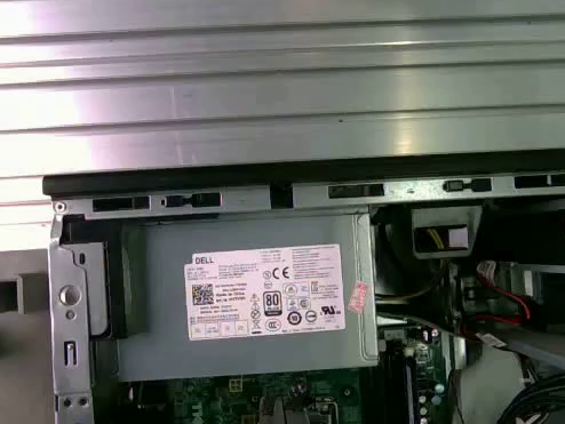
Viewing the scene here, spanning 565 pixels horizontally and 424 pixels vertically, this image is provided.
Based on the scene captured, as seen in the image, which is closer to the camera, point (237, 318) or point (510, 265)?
point (237, 318)

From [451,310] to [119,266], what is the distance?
279 mm

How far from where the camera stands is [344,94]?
40.0 cm

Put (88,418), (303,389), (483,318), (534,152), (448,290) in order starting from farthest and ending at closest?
(448,290) > (303,389) > (483,318) > (534,152) > (88,418)

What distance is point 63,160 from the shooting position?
1.224 ft

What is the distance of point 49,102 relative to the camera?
377mm

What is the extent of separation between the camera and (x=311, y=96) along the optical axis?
1.302 ft

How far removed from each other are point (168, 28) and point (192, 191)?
0.778 ft

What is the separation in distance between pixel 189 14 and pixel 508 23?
0.28 metres

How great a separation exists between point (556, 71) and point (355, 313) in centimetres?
32.7

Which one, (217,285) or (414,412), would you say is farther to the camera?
(414,412)

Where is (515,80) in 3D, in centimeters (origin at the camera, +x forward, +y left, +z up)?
(41.1, -20.2, 11.4)

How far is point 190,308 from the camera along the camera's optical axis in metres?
0.22

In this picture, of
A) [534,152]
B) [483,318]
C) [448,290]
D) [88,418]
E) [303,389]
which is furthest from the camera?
[448,290]

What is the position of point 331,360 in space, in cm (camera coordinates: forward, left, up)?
(22.2, -2.4, -7.3)

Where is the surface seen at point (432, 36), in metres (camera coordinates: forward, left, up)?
(0.409, -0.130, 0.153)

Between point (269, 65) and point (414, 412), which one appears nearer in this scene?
point (414, 412)

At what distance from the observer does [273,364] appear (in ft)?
0.72

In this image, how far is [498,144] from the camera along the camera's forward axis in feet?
1.33

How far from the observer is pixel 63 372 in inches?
7.78

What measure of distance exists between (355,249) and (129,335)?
4.66 inches

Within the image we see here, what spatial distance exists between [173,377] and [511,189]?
0.19 m

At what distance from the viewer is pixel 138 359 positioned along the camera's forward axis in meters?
0.21
